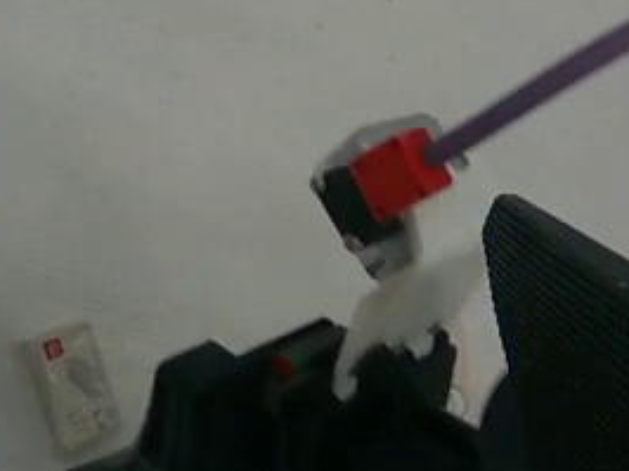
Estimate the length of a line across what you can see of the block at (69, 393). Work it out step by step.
Physical size ≈ 3.6 cm
Edges: (39, 405), (110, 379)
Size in pixels = √((110 − 39)² + (405 − 379)²) = 76 px
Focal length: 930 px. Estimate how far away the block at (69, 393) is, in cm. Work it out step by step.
Distance = focal length × physical size / size in pixels = 930 × 3.6 / 76 = 44.1 cm
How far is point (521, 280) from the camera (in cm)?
12.5
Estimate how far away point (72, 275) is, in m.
0.458
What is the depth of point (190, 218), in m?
0.502
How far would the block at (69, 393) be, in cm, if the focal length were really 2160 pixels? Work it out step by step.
Distance = focal length × physical size / size in pixels = 2160 × 3.6 / 76 = 102.3 cm
